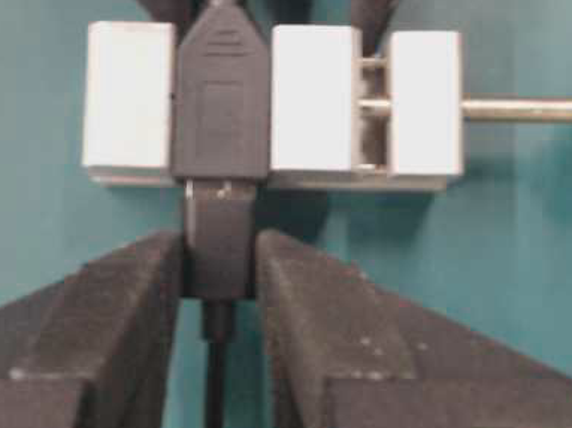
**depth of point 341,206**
The z-distance from the camera to point 341,206 is 150 mm.

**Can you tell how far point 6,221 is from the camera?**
The camera's distance to point 6,221 comes out to 144 mm.

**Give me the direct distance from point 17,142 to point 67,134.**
The actual distance between point 17,142 and point 67,134 is close to 8 mm.

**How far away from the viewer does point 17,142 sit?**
The range from the camera to point 17,142 is 145 mm.

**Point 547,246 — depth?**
The range from the camera to point 547,246 is 147 mm.

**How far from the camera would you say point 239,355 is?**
The distance from the camera to point 239,355 is 152 mm.

